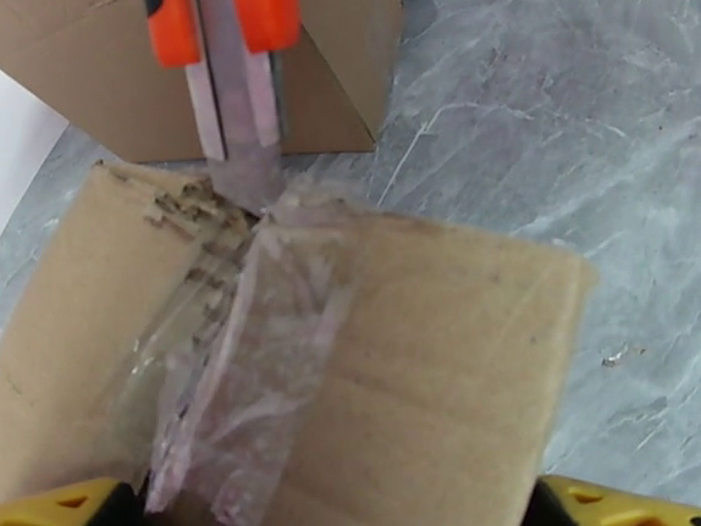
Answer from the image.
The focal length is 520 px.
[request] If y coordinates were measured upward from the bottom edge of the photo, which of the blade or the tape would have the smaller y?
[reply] the tape
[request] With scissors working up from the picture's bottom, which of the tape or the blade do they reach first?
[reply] the tape
